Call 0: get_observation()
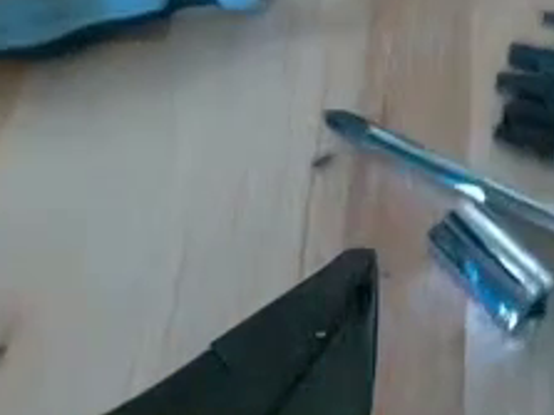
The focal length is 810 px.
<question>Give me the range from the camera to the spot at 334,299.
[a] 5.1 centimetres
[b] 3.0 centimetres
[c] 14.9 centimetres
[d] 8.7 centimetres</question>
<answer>d</answer>
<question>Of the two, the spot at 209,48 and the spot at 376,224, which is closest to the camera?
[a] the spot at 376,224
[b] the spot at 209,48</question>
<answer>a</answer>
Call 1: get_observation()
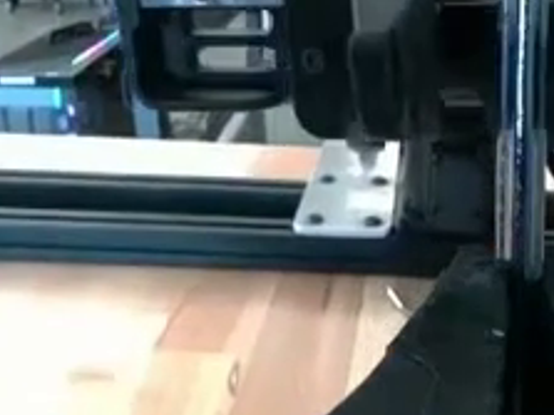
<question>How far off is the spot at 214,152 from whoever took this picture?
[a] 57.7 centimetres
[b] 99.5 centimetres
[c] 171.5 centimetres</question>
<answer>a</answer>
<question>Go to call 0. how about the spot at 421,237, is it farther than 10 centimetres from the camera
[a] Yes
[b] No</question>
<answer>a</answer>
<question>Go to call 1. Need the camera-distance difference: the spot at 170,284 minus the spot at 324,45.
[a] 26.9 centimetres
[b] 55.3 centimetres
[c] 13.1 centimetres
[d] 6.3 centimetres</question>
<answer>a</answer>
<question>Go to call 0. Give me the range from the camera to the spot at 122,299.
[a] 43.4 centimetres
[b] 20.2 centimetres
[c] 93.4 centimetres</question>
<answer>b</answer>
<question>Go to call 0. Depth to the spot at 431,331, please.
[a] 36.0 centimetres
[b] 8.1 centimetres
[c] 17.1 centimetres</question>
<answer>c</answer>
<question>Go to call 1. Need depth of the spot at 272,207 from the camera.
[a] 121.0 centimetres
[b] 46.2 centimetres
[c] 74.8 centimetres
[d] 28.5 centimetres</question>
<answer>b</answer>
